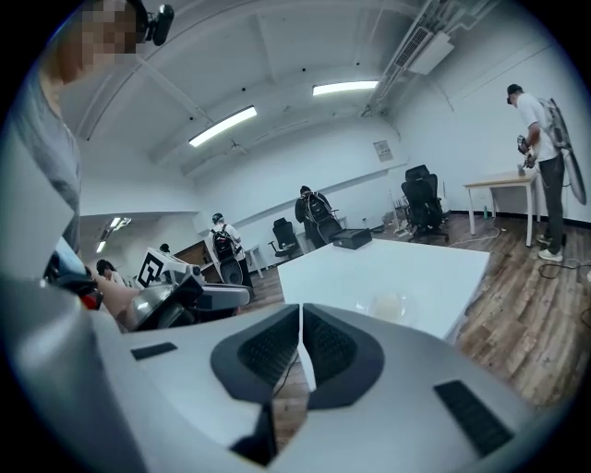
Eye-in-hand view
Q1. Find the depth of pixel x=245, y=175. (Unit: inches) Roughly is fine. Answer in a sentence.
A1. In camera coordinates, pixel x=245, y=175 has a depth of 120 in.

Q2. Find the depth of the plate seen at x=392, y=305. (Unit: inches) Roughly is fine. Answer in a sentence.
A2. In camera coordinates, the plate seen at x=392, y=305 has a depth of 11 in.

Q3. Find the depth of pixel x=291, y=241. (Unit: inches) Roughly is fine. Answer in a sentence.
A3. In camera coordinates, pixel x=291, y=241 has a depth of 129 in.

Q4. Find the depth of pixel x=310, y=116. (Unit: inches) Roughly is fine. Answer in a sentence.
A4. In camera coordinates, pixel x=310, y=116 has a depth of 100 in.

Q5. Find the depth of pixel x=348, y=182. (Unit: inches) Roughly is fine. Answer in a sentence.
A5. In camera coordinates, pixel x=348, y=182 has a depth of 123 in.

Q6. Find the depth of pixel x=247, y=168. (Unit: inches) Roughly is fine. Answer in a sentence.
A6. In camera coordinates, pixel x=247, y=168 has a depth of 119 in.

